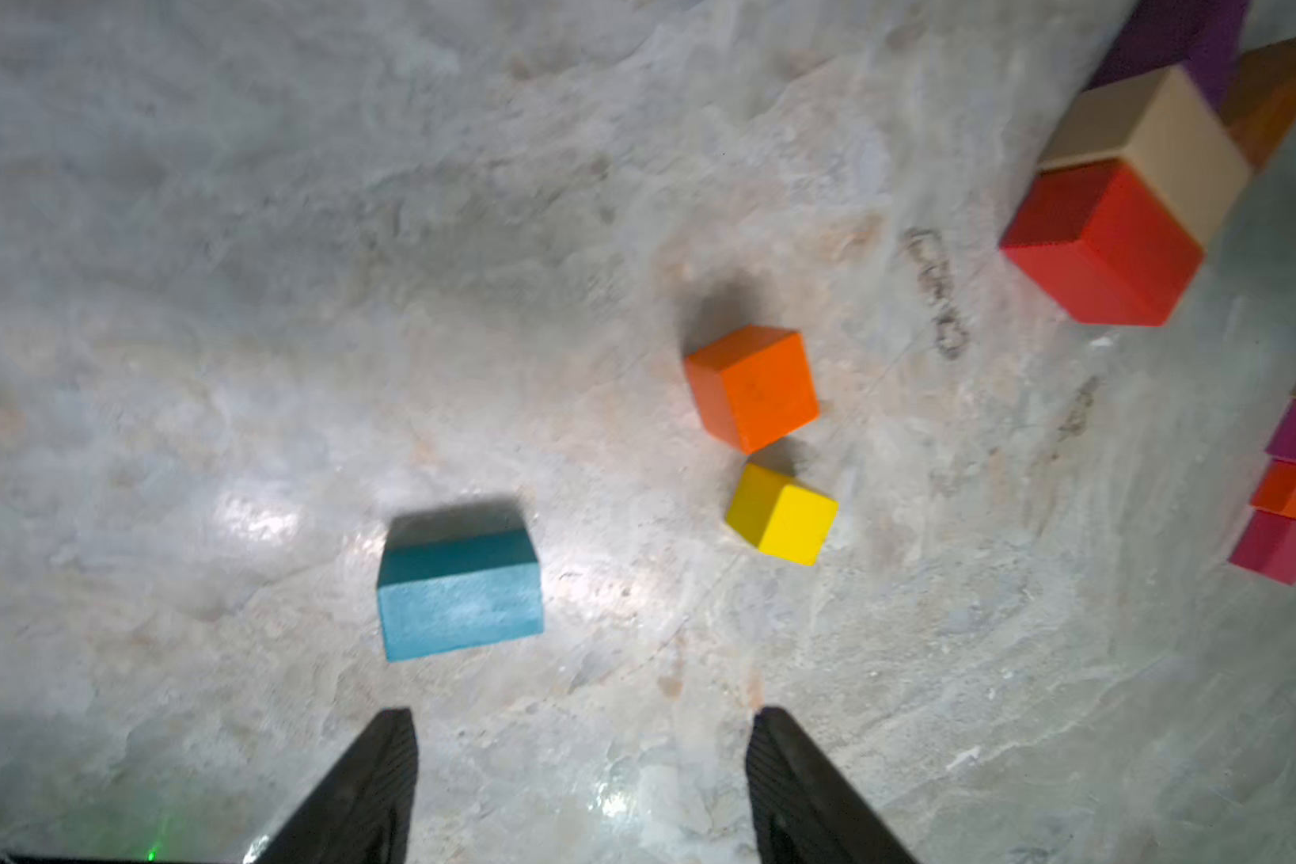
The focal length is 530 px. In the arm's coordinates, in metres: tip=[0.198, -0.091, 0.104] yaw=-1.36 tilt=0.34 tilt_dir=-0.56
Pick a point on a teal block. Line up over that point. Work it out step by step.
Teal block: pixel (459, 597)
Spot straight below the gripper: (516, 532)
Gap right in the image ≈ -0.019 m
Gap up in the image ≈ -0.013 m
Image right, in the arm's axes = (cos(yaw), sin(yaw)) = (cos(-1.36), sin(-1.36)) = (0.209, -0.978)
Image up, in the arm's axes = (-sin(yaw), cos(yaw)) = (0.978, 0.209)
Move = gap right × image right + gap up × image up = -0.019 × (0.209, -0.978) + (-0.013) × (0.978, 0.209) = (-0.017, 0.016) m
Target = tip + move = (0.198, -0.091) + (-0.017, 0.016) = (0.181, -0.075) m
Distance to move = √((-0.017)² + 0.016²) = 0.023 m
Lined up before moving (within 0.02 m)? 0.023 ≥ 0.02, so no
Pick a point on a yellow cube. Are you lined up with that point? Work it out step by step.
Yellow cube: pixel (782, 514)
Spot straight below the gripper: (516, 532)
Gap right in the image ≈ 0.091 m
Gap up in the image ≈ 0.002 m
Image right, in the arm's axes = (cos(yaw), sin(yaw)) = (cos(-1.36), sin(-1.36)) = (0.209, -0.978)
Image up, in the arm's axes = (-sin(yaw), cos(yaw)) = (0.978, 0.209)
Move = gap right × image right + gap up × image up = 0.091 × (0.209, -0.978) + 0.002 × (0.978, 0.209) = (0.021, -0.089) m
Target = tip + move = (0.198, -0.091) + (0.021, -0.089) = (0.219, -0.180) m
Distance to move = √(0.021² + (-0.089)²) = 0.091 m
Lined up (within 0.02 m)? 0.091 ≥ 0.02, so no
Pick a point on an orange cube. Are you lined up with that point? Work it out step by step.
Orange cube: pixel (752, 387)
Spot straight below the gripper: (516, 532)
Gap right in the image ≈ 0.073 m
Gap up in the image ≈ 0.046 m
Image right, in the arm's axes = (cos(yaw), sin(yaw)) = (cos(-1.36), sin(-1.36)) = (0.209, -0.978)
Image up, in the arm's axes = (-sin(yaw), cos(yaw)) = (0.978, 0.209)
Move = gap right × image right + gap up × image up = 0.073 × (0.209, -0.978) + 0.046 × (0.978, 0.209) = (0.060, -0.062) m
Target = tip + move = (0.198, -0.091) + (0.060, -0.062) = (0.258, -0.153) m
Distance to move = √(0.060² + (-0.062)²) = 0.086 m
Lined up (within 0.02 m)? 0.086 ≥ 0.02, so no
